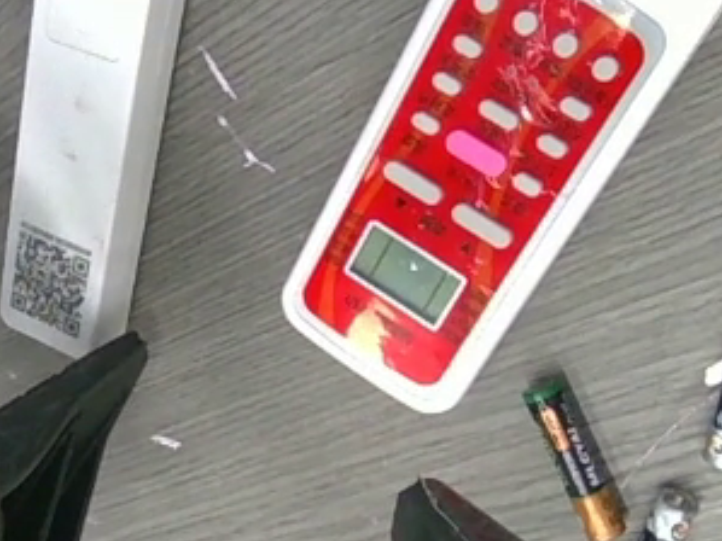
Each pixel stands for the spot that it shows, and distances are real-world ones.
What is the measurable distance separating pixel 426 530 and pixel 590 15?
0.457 feet

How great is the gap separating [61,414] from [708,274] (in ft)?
0.506

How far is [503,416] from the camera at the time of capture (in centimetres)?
27.6

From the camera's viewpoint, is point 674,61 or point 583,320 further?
point 583,320

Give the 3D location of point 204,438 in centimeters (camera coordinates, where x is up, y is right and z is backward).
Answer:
(-5.2, -4.9, -31.5)

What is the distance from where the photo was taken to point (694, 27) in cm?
22.3

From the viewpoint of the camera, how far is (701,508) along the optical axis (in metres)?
0.263

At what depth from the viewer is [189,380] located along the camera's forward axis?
0.312 meters

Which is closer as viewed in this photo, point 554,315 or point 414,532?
point 414,532

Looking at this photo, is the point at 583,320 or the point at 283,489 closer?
the point at 583,320

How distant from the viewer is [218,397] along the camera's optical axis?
30.9 cm

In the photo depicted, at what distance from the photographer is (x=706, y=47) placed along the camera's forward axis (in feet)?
0.782

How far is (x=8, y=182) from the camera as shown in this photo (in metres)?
0.318

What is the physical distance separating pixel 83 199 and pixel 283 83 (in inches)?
2.48

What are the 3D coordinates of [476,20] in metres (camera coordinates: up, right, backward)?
(0.053, 0.024, -0.237)

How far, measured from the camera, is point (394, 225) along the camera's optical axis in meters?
0.255

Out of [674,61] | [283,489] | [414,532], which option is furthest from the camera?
[283,489]

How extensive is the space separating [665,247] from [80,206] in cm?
15.0

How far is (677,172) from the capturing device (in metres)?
0.247

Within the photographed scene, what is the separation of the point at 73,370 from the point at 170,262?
52mm

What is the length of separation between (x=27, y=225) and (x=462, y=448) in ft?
0.449

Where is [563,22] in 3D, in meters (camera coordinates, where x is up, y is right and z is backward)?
(0.051, 0.041, -0.231)

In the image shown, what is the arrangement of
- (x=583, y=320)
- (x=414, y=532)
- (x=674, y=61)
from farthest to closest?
1. (x=583, y=320)
2. (x=674, y=61)
3. (x=414, y=532)
